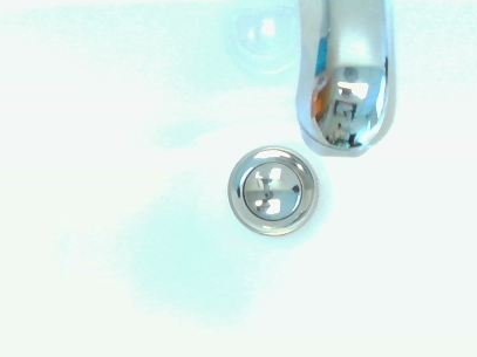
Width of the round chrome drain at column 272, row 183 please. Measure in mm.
roughly 63 mm
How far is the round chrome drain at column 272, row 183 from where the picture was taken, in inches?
roughly 19.7 in
